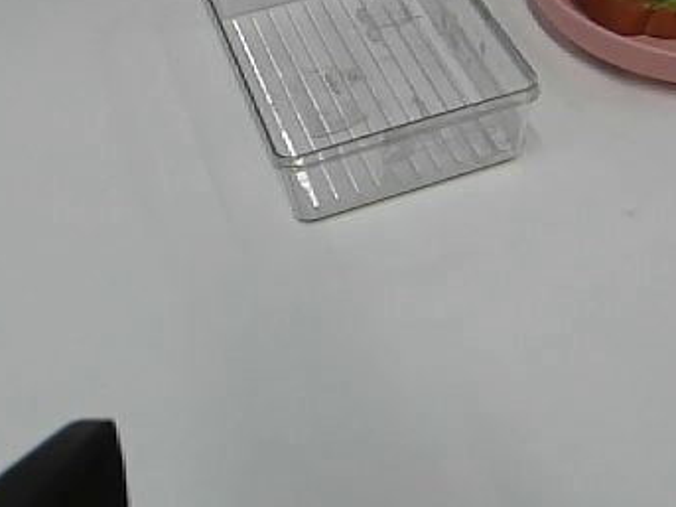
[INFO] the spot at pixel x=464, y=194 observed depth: 481 mm
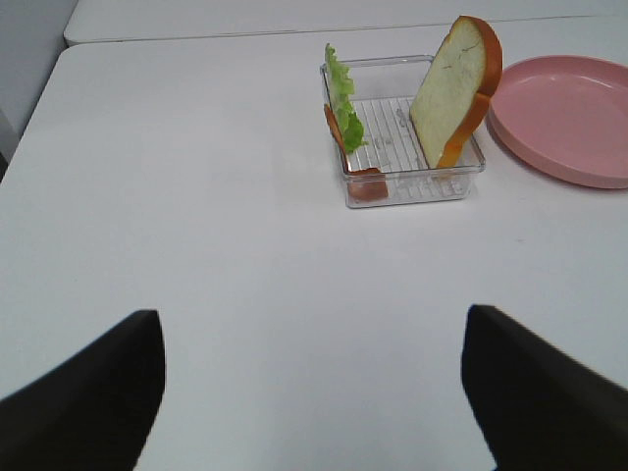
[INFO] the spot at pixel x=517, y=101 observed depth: 577 mm
